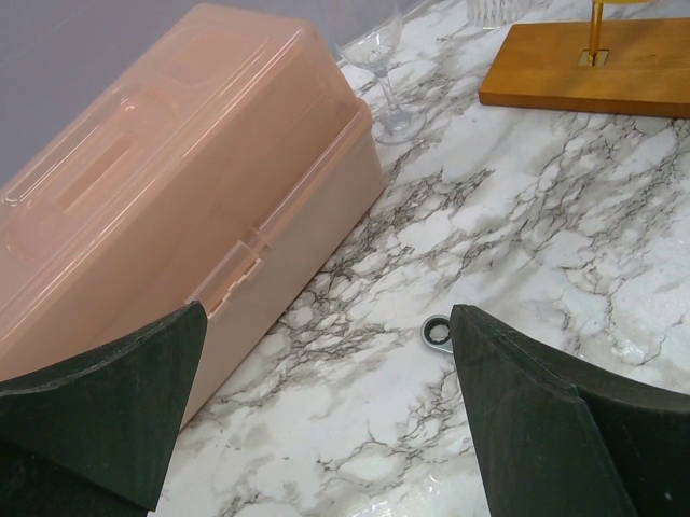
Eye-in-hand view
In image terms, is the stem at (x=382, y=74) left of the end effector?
no

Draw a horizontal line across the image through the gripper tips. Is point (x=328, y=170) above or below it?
above

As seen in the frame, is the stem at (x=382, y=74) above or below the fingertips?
above

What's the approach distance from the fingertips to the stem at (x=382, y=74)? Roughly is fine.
15in

